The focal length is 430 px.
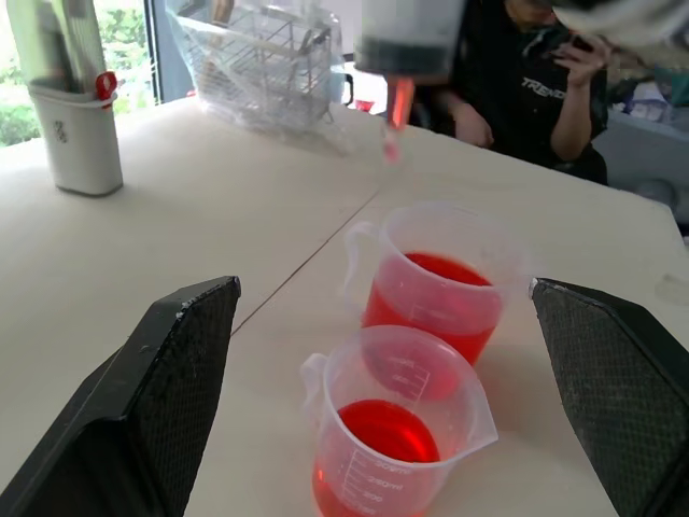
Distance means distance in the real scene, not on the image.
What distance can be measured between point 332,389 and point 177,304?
0.468ft

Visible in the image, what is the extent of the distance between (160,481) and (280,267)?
0.997ft

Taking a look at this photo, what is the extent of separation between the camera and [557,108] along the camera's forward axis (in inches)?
40.42

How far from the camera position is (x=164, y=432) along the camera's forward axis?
6.3 cm

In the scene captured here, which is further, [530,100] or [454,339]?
[530,100]

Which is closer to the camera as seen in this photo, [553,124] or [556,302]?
[556,302]

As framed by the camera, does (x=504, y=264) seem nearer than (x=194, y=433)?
No

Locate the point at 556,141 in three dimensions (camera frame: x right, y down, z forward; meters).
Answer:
(0.521, -0.292, 1.046)

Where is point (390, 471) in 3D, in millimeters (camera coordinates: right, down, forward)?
(18, 83, 166)

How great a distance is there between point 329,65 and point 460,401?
0.484 m

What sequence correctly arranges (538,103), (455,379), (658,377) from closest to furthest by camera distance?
(658,377) → (455,379) → (538,103)

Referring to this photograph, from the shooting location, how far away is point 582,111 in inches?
38.14

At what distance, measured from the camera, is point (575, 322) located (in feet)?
0.274

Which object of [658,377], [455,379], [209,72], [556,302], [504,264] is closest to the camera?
[658,377]

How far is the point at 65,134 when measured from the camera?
372 millimetres

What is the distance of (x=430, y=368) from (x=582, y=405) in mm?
145

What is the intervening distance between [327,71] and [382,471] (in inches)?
20.36

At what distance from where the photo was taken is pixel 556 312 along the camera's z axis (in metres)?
0.091

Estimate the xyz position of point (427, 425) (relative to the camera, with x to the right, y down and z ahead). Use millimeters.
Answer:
(45, 90, 230)

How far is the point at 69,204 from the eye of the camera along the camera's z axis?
0.396m

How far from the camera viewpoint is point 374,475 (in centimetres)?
17.1

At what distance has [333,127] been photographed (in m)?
0.588
